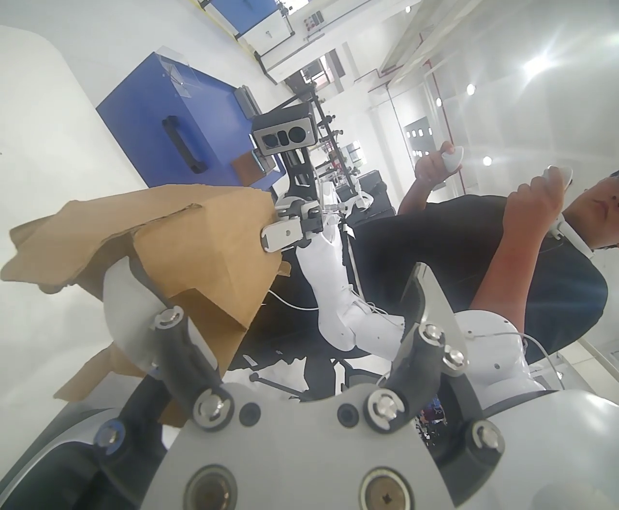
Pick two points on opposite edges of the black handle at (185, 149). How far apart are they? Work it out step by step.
Real size ≈ 14.5 cm
Edges: (167, 117), (200, 173)
Size in pixels = sqrt((200 - 167)^2 + (173 - 117)^2) = 65 px
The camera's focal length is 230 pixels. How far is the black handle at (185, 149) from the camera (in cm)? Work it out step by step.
Distance from the camera = focal length * real size / size in pixels = 230 * 14.5 / 65 = 51.3 cm
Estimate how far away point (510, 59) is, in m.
3.85
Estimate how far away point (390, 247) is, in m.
0.62
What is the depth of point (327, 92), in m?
6.23
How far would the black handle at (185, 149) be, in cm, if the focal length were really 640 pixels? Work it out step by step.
Distance from the camera = focal length * real size / size in pixels = 640 * 14.5 / 65 = 142.8 cm
